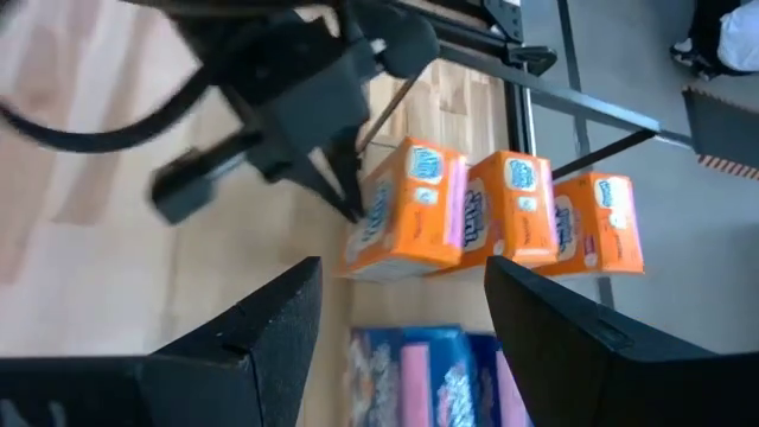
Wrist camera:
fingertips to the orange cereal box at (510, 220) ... 0.148m
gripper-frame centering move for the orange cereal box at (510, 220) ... right by 0.071m, down by 0.033m
